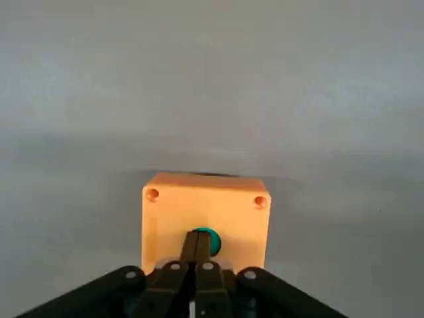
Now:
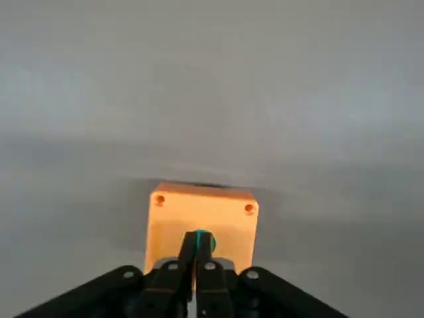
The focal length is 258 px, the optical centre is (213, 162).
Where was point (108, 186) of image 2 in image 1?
[100, 180]
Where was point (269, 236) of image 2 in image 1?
[284, 230]
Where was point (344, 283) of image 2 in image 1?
[372, 281]
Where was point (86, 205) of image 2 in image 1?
[76, 203]
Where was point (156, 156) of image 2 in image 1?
[152, 144]
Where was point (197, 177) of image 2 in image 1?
[198, 167]
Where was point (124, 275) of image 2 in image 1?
on the gripper
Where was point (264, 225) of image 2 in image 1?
[278, 218]
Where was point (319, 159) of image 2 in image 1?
[339, 140]
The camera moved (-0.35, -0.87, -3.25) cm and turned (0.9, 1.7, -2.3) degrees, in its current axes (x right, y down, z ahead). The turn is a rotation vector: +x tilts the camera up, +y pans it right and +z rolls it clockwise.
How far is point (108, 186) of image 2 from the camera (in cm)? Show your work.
Match in image 1: (100, 180)
Lens distortion: small
With the camera's turn undone = (100, 180) rotated by (-0.9, -1.7, 2.3) degrees = (90, 180)
Shift in x = 90 - 108 = -18 px
Pixels from centre = 90 - 213 = -123 px
Depth = (focal length * move right - pixels from centre * move ahead) / shift = (258 * (-0.35) - (-123) * (-3.25)) / (-18) = (-90.3 - 399.75) / (-18) = -490.05 / (-18) = 27.2 cm
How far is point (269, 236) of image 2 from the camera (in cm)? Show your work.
Match in image 1: (284, 230)
Lens distortion: small
With the camera's turn undone = (284, 230) rotated by (-0.9, -1.7, 2.3) degrees = (273, 236)
Shift in x = 273 - 269 = 4 px, too small to triangulate
Estimated depth ≈ 27.6 cm
